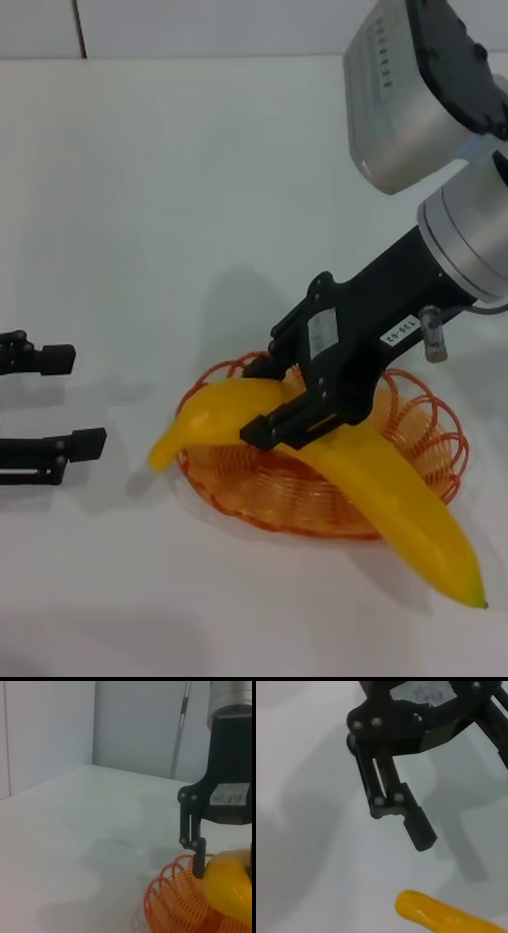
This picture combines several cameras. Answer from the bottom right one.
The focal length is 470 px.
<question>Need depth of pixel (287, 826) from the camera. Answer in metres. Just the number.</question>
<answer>0.388</answer>
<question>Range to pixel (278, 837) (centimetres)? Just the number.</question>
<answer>38.3</answer>
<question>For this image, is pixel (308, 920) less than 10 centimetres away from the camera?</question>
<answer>no</answer>
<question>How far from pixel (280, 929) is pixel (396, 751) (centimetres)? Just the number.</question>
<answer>16.2</answer>
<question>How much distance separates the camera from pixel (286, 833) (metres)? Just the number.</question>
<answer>0.383</answer>
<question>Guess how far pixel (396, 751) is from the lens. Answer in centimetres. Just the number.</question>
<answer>24.6</answer>
